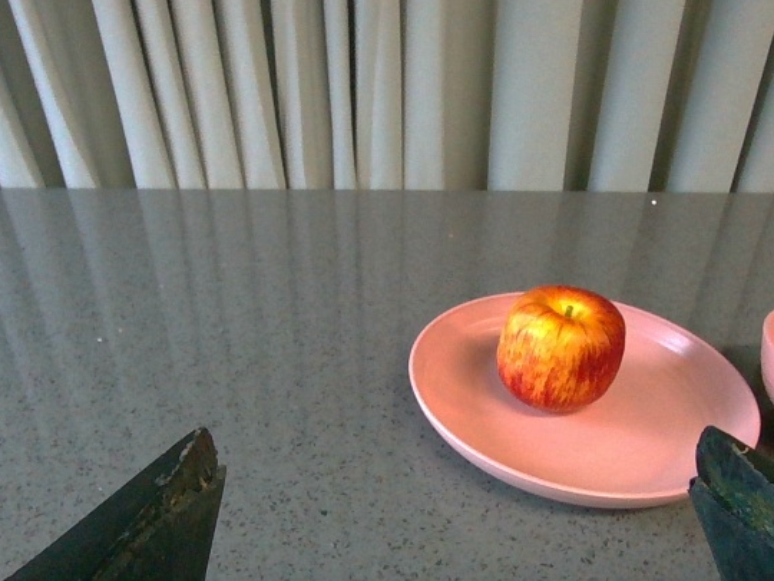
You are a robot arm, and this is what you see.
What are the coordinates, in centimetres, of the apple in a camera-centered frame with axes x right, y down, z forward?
(8.8, 1.0, 30.2)
